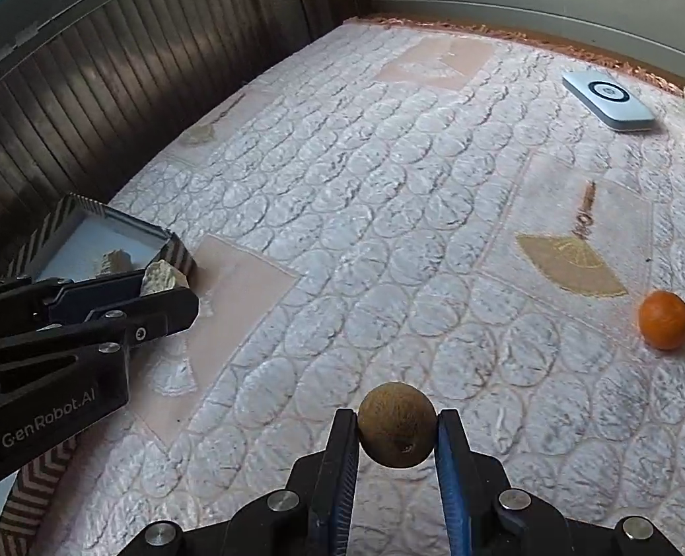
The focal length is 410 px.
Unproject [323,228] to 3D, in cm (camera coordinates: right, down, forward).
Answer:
(-1.4, -3.5, 28.2)

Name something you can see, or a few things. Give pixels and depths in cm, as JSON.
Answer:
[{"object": "small brown round fruit", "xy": [397, 424], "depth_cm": 10.6}]

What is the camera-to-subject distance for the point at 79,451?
0.220 meters

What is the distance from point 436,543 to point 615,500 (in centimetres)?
8.9

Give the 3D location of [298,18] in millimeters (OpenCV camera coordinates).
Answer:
(-92, -478, 637)

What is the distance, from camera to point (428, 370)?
0.664 feet

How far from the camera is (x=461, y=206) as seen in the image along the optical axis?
0.872ft

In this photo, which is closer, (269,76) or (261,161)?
(261,161)

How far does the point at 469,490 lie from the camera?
0.242ft

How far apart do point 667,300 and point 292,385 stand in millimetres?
210

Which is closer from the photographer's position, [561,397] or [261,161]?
[561,397]

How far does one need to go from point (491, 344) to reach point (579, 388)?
0.174 feet

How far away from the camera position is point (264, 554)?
58 millimetres

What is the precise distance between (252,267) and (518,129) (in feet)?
0.795

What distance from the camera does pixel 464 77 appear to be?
376 millimetres

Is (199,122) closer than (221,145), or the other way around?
(221,145)

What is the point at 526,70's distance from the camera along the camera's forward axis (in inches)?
14.47

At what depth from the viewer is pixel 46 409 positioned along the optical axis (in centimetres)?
7.9
